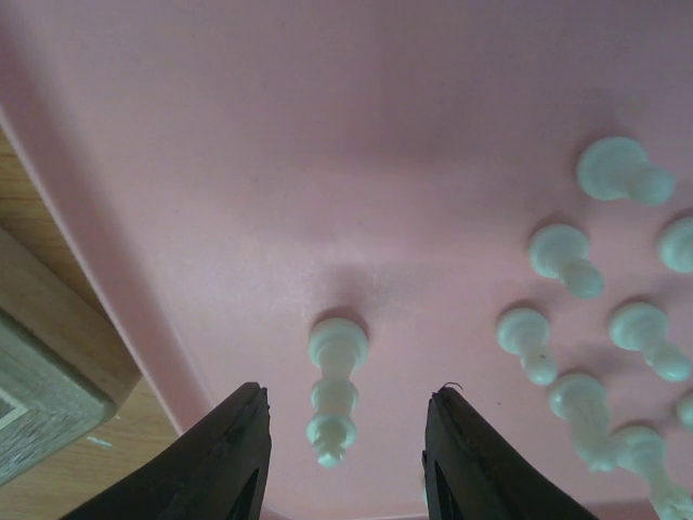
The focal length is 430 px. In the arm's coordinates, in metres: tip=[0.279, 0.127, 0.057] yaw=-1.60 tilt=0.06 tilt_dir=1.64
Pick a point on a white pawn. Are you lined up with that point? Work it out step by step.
White pawn: pixel (639, 327)
Going straight down, the gripper lands at: (361, 306)
Gap right in the picture ~ 0.082 m
Gap up in the picture ~ 0.000 m
Picture right, in the arm's axes = (cos(yaw), sin(yaw)) = (cos(-1.60), sin(-1.60)) = (-0.029, -1.000)
Picture up, in the arm's axes = (-sin(yaw), cos(yaw)) = (1.000, -0.029)
Move = gap right * picture right + gap up * picture up = 0.082 * (-0.029, -1.000) + 0.000 * (1.000, -0.029) = (-0.002, -0.082) m
Goal = tip + move = (0.279, 0.127) + (-0.002, -0.082) = (0.277, 0.045) m
Length of the move = sqrt((-0.002)**2 + (-0.082)**2) = 0.082 m
Lined up (within 0.02 m)? 0.082 >= 0.02, so no
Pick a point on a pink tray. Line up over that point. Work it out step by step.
Pink tray: pixel (251, 167)
Going straight down, the gripper lands at: (361, 306)
Gap right in the picture ~ -0.030 m
Gap up in the picture ~ 0.044 m
Picture right, in the arm's axes = (cos(yaw), sin(yaw)) = (cos(-1.60), sin(-1.60)) = (-0.029, -1.000)
Picture up, in the arm's axes = (-sin(yaw), cos(yaw)) = (1.000, -0.029)
Move = gap right * picture right + gap up * picture up = -0.030 * (-0.029, -1.000) + 0.044 * (1.000, -0.029) = (0.045, 0.029) m
Goal = tip + move = (0.279, 0.127) + (0.045, 0.029) = (0.324, 0.156) m
Length of the move = sqrt(0.045**2 + 0.029**2) = 0.054 m
Already lined up (within 0.02 m)? 0.054 >= 0.02, so no
